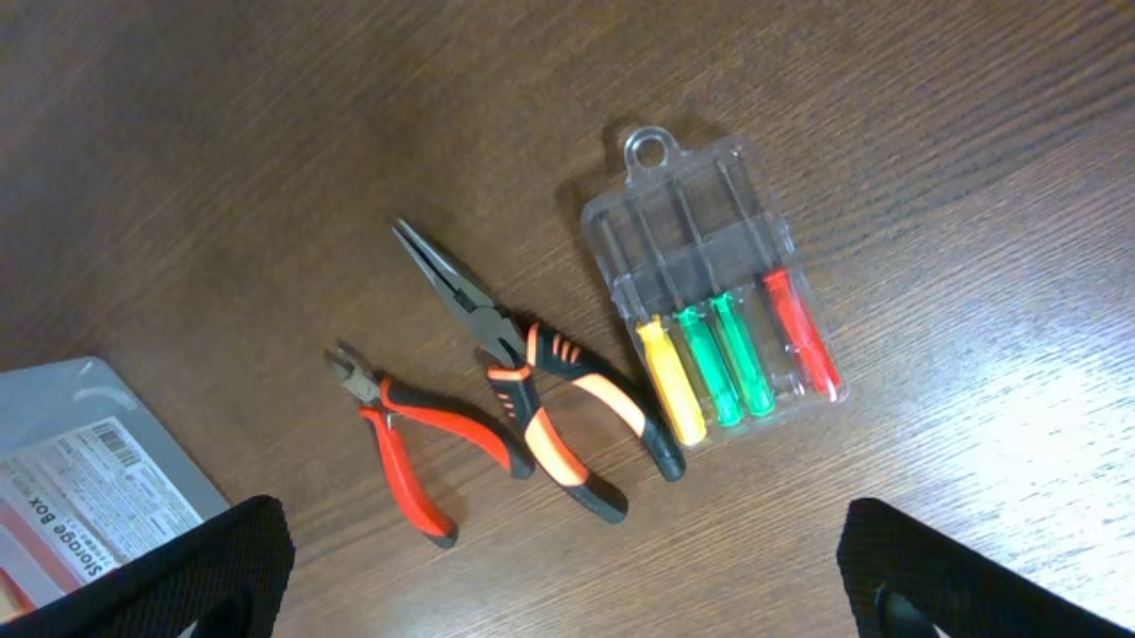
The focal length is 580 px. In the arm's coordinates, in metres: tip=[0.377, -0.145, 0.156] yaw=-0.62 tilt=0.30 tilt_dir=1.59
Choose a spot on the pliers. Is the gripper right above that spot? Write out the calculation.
Pliers: at (541, 348)
Spot straight below the gripper: (631, 333)
Error right in the image ≈ -0.039 m
Error up in the image ≈ -0.008 m
Image right, in the arm's axes = (cos(yaw), sin(yaw)) = (cos(-0.62), sin(-0.62)) = (0.814, -0.581)
Image up, in the arm's axes = (-sin(yaw), cos(yaw)) = (0.581, 0.814)
Move = error right × image right + error up × image up = -0.039 × (0.814, -0.581) + (-0.008) × (0.581, 0.814) = (-0.036, 0.016) m
New position = tip + move = (0.377, -0.145) + (-0.036, 0.016) = (0.341, -0.129) m
Length of the move = √((-0.036)² + 0.016²) = 0.039 m
Lined up (within 0.02 m)? 0.039 ≥ 0.02, so no
